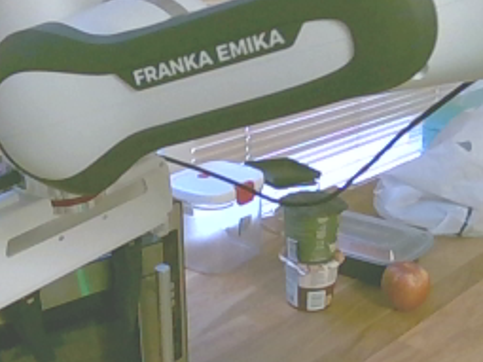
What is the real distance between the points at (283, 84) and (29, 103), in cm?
13.9
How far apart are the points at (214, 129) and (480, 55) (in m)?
0.133
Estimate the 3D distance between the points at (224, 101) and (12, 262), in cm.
25.8
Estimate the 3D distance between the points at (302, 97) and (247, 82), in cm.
2.8
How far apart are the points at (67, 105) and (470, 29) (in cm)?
20.5
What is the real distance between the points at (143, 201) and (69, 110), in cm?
24.9
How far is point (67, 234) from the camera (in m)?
0.596
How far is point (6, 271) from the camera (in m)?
0.564
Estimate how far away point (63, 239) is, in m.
0.595
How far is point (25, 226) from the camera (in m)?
0.563
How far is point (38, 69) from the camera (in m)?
0.401
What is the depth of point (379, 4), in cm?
33.8
